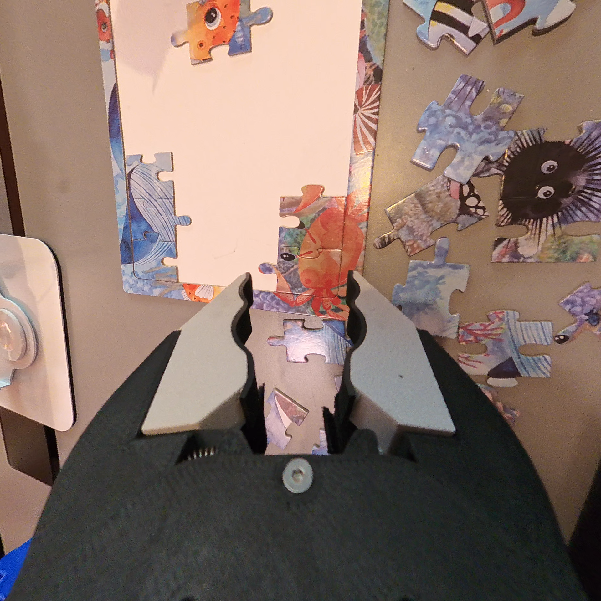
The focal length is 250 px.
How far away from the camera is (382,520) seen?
4.3 cm

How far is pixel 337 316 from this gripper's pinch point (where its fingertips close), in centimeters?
4.8

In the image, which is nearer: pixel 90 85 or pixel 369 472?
pixel 369 472

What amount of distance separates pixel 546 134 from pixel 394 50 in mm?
94

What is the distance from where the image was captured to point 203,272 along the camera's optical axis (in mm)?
210

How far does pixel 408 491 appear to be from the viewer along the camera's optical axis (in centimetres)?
4.7

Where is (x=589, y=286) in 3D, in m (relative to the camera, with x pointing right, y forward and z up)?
(0.156, 0.136, 0.007)

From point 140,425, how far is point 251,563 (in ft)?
0.131

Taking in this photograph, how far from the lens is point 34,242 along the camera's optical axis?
10.17 inches

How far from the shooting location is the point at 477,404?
6.7 cm

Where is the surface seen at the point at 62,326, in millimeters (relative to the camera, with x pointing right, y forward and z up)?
(-253, 269, -28)

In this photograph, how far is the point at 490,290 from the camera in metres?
0.151

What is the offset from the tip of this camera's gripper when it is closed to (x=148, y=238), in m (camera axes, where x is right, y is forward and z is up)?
(-0.131, 0.066, 0.038)

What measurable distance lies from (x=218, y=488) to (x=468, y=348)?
0.167m

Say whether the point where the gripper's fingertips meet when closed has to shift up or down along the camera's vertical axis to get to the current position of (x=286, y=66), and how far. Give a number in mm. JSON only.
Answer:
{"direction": "up", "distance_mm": 134}

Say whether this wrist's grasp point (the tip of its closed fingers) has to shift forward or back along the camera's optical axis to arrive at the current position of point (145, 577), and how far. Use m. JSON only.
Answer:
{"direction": "back", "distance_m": 0.114}

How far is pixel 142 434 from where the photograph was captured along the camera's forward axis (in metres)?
0.060

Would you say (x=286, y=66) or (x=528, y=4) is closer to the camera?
(x=528, y=4)

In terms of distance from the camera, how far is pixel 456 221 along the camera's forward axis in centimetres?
14.9

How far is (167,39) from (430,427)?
278mm

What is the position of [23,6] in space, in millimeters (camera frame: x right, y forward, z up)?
(-233, 212, 248)

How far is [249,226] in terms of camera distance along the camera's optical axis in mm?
190

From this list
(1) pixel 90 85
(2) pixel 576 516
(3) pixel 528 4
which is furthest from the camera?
(1) pixel 90 85

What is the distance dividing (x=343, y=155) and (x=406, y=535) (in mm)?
177

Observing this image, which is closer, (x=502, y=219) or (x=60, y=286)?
(x=502, y=219)

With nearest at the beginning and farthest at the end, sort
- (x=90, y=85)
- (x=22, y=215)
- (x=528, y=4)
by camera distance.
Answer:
1. (x=528, y=4)
2. (x=90, y=85)
3. (x=22, y=215)

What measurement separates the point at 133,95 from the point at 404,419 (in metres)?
0.280
